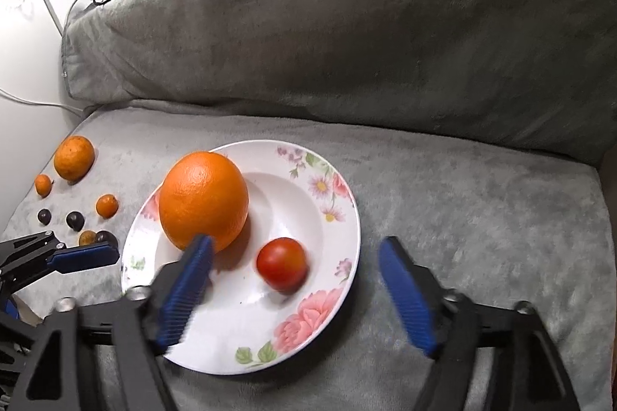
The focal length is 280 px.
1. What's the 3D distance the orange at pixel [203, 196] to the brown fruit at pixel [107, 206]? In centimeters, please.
Approximately 17.3 cm.
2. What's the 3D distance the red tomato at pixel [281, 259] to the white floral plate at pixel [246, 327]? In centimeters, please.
Approximately 5.0 cm.
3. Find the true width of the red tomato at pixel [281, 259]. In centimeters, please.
Approximately 3.0 cm.
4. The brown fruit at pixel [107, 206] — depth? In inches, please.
Approximately 9.8 in.
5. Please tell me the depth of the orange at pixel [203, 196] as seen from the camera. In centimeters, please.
Approximately 16.3 cm.
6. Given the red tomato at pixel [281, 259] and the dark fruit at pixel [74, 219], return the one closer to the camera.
The red tomato.
